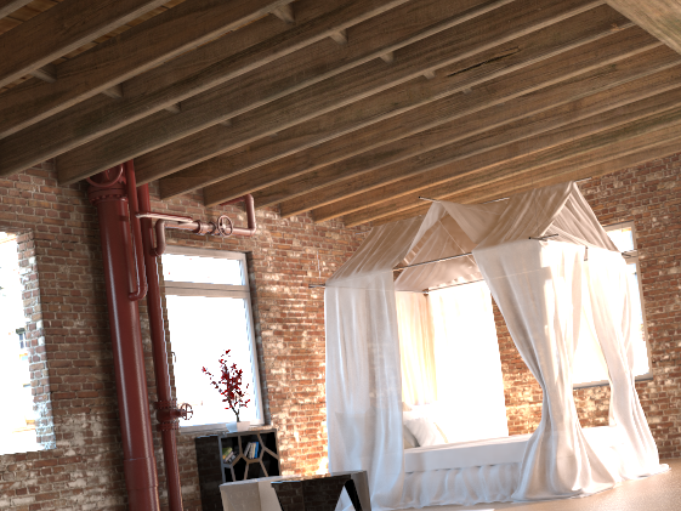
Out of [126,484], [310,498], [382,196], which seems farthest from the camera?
[382,196]

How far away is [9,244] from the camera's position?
85.3ft

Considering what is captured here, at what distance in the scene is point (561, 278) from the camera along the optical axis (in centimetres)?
885

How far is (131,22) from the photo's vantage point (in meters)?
7.12

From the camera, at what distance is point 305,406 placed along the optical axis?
11428 mm

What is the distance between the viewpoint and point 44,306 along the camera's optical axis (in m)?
8.95

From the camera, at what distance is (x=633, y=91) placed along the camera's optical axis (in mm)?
9447

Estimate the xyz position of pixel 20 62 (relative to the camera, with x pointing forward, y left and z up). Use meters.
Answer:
(6.91, 1.96, 1.17)

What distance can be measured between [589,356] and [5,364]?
57.6 feet

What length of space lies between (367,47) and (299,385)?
4818mm

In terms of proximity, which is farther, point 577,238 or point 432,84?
point 577,238

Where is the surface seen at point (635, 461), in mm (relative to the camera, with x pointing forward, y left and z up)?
(9324, -2651, -1840)

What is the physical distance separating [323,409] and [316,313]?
1065 mm

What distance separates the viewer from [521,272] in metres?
8.72

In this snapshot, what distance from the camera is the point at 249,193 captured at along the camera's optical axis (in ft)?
35.3

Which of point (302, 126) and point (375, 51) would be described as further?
point (302, 126)

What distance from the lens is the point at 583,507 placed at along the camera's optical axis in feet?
24.1

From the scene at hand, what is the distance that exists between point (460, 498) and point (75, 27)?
15.6 ft

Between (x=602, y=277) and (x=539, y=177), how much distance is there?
2.61m

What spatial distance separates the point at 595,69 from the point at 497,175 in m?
2.60

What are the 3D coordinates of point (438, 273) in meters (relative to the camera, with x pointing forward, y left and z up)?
(10.92, -1.00, -0.19)

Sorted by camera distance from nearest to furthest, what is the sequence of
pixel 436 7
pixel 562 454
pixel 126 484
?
pixel 436 7 → pixel 562 454 → pixel 126 484

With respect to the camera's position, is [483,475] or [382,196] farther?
[382,196]
